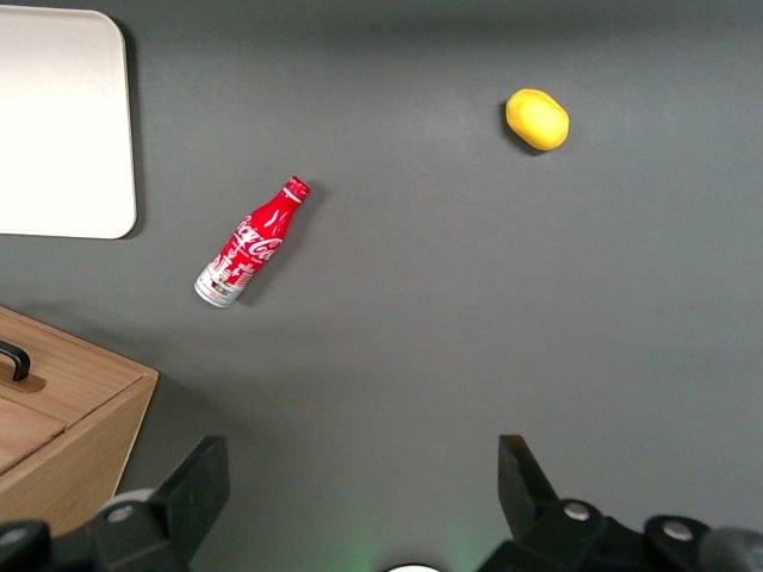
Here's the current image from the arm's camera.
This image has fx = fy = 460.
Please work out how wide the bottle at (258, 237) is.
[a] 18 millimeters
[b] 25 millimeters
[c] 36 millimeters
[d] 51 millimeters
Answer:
[d]
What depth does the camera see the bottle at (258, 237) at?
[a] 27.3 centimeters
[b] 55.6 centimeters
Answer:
[b]
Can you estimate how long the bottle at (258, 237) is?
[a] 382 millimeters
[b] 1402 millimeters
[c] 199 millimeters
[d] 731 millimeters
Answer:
[c]
